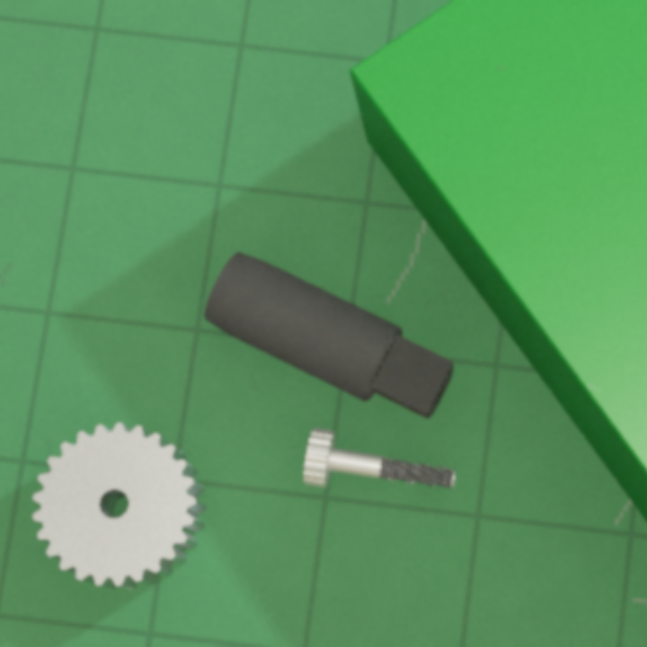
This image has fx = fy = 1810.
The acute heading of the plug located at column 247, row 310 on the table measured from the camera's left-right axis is 27 degrees.
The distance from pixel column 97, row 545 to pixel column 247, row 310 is 2.2 inches.
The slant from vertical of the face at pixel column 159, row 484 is 90 degrees.
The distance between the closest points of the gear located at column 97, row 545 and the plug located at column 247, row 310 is 1.0 inches.
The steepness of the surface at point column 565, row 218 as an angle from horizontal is 0 degrees.
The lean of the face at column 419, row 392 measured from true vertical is 90 degrees.
